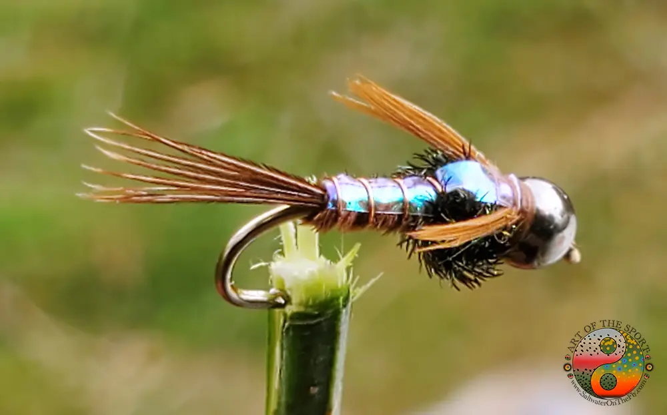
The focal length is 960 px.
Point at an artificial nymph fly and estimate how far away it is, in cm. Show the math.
Location: (401, 200)
Endpoints: (98, 147), (575, 224)
Apparent span = √((575 - 98)² + (224 - 147)²) = 483 px
Real span ≈ 1.6 cm
Distance = focal length · real span / apparent span = 960 · 1.6 / 483 = 3.2 cm
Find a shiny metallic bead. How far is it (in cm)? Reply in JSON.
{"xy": [547, 228], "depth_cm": 3.2}
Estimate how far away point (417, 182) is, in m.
0.031
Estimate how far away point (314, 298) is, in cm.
3.1
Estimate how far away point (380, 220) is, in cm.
3.0
